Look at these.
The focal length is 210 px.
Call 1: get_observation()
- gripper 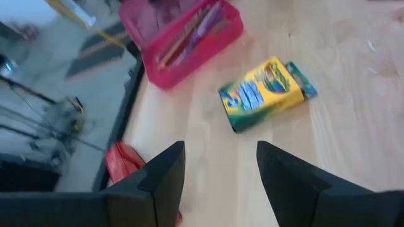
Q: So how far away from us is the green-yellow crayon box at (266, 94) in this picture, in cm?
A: approximately 26.1 centimetres
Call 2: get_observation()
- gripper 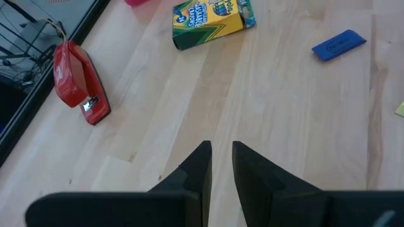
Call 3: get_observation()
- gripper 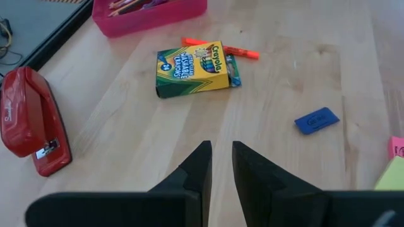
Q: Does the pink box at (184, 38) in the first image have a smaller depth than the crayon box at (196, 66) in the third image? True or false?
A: false
